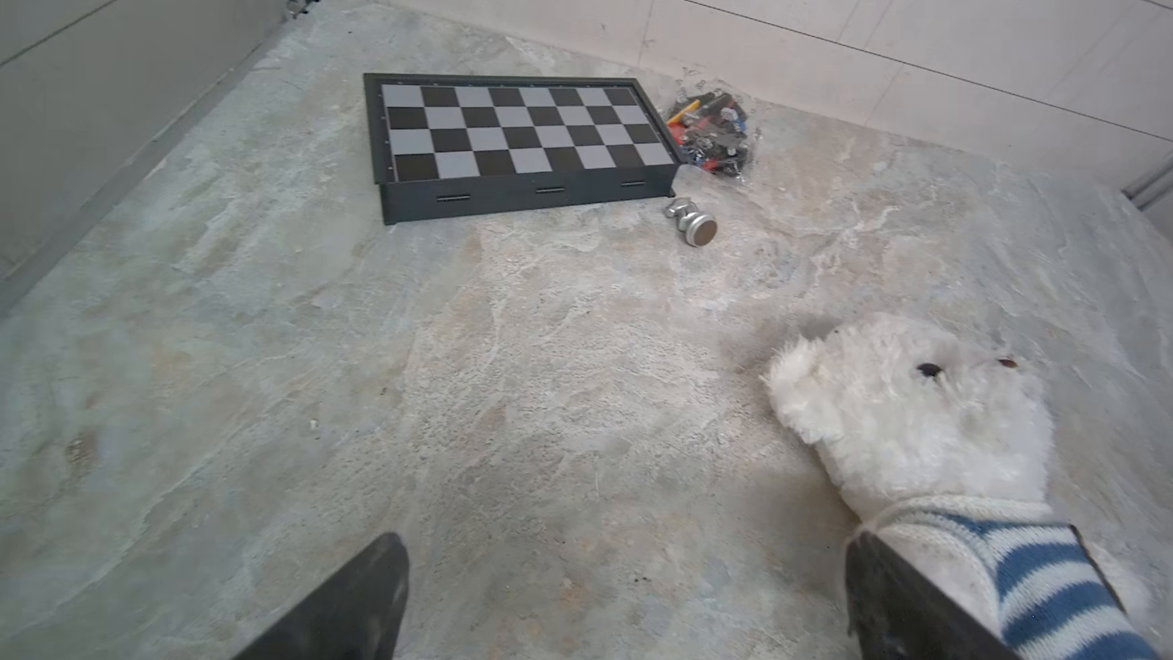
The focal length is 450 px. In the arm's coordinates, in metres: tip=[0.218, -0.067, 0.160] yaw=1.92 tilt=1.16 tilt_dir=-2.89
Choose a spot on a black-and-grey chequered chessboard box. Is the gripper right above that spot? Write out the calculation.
Black-and-grey chequered chessboard box: at (481, 143)
Going straight down, the gripper lands at: (544, 635)
Error right in the image ≈ -0.082 m
Error up in the image ≈ 0.289 m
Image right, in the arm's axes = (cos(yaw), sin(yaw)) = (cos(1.92), sin(1.92)) = (-0.342, 0.940)
Image up, in the arm's axes = (-sin(yaw), cos(yaw)) = (-0.940, -0.342)
Move = error right × image right + error up × image up = -0.082 × (-0.342, 0.940) + 0.289 × (-0.940, -0.342) = (-0.244, -0.176) m
Goal = tip + move = (0.218, -0.067) + (-0.244, -0.176) = (-0.026, -0.243) m
Length of the move = √((-0.244)² + (-0.176)²) = 0.301 m
Lined up (within 0.02 m)? 0.301 ≥ 0.02, so no
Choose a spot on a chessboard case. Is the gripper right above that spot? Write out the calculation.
Chessboard case: at (419, 199)
Going straight down, the gripper lands at: (544, 635)
Error right in the image ≈ -0.116 m
Error up in the image ≈ 0.237 m
Image right, in the arm's axes = (cos(yaw), sin(yaw)) = (cos(1.92), sin(1.92)) = (-0.342, 0.940)
Image up, in the arm's axes = (-sin(yaw), cos(yaw)) = (-0.940, -0.342)
Move = error right × image right + error up × image up = -0.116 × (-0.342, 0.940) + 0.237 × (-0.940, -0.342) = (-0.183, -0.190) m
Goal = tip + move = (0.218, -0.067) + (-0.183, -0.190) = (0.035, -0.257) m
Length of the move = √((-0.183)² + (-0.190)²) = 0.264 m
Lined up (within 0.02 m)? 0.264 ≥ 0.02, so no
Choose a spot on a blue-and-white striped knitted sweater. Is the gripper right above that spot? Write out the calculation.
Blue-and-white striped knitted sweater: at (1065, 626)
Going straight down, the gripper lands at: (544, 635)
Error right in the image ≈ 0.197 m
Error up in the image ≈ -0.004 m
Image right, in the arm's axes = (cos(yaw), sin(yaw)) = (cos(1.92), sin(1.92)) = (-0.342, 0.940)
Image up, in the arm's axes = (-sin(yaw), cos(yaw)) = (-0.940, -0.342)
Move = error right × image right + error up × image up = 0.197 × (-0.342, 0.940) + (-0.004) × (-0.940, -0.342) = (-0.064, 0.187) m
Goal = tip + move = (0.218, -0.067) + (-0.064, 0.187) = (0.154, 0.120) m
Length of the move = √((-0.064)² + 0.187²) = 0.198 m
Lined up (within 0.02 m)? 0.198 ≥ 0.02, so no
